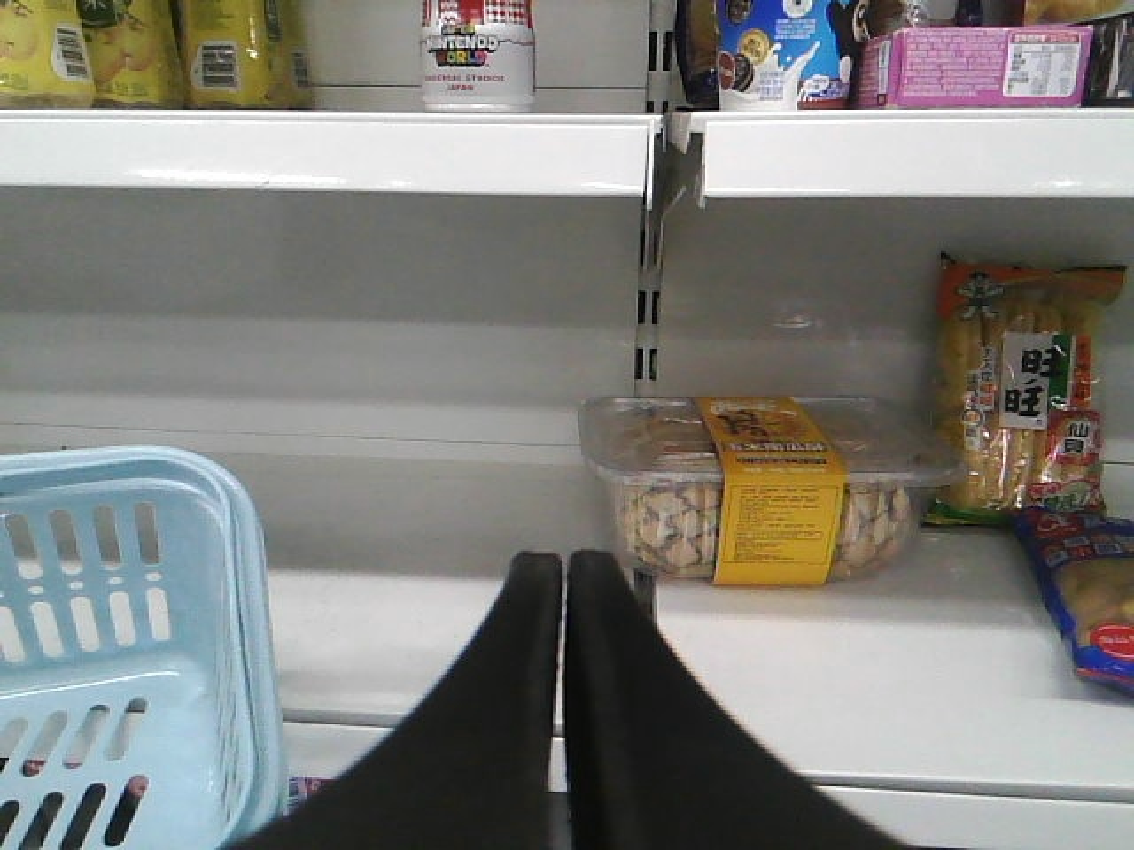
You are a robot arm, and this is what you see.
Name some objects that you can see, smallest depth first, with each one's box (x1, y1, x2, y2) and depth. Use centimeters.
1. white and red can: [422, 0, 535, 112], 37.6 cm
2. pink box: [854, 25, 1091, 108], 39.2 cm
3. light blue plastic basket: [0, 448, 287, 850], 41.1 cm
4. yellow bag: [0, 0, 94, 108], 45.4 cm
5. yellow bag: [80, 0, 184, 108], 51.4 cm
6. dark blue snack package: [1015, 508, 1134, 692], 54.1 cm
7. clear plastic food container: [579, 397, 962, 579], 56.1 cm
8. yellow bag: [181, 0, 289, 108], 56.7 cm
9. dark blue snack package: [675, 0, 719, 110], 56.8 cm
10. yellow bag: [276, 0, 314, 110], 63.9 cm

